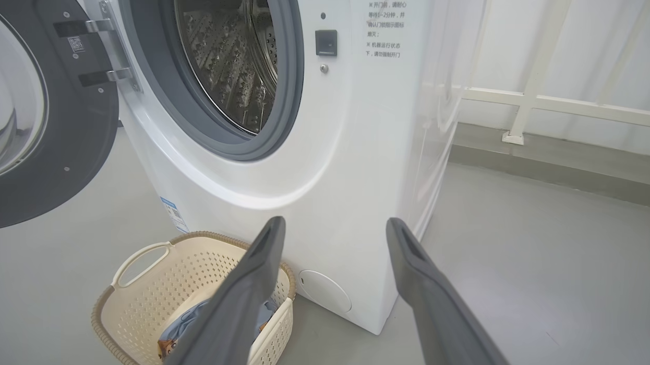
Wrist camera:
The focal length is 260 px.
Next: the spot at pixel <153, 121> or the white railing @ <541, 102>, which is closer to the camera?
The spot at pixel <153, 121> is closer.
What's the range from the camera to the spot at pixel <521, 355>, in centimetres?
Somewhere near 41.0 cm.
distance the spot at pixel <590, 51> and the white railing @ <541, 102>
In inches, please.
Roughly 8.3 in in a straight line.
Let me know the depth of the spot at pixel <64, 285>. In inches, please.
That's 22.8 in.
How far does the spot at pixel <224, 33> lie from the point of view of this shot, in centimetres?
Estimated at 65.0 cm.
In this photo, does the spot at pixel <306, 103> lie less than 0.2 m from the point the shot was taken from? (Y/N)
N
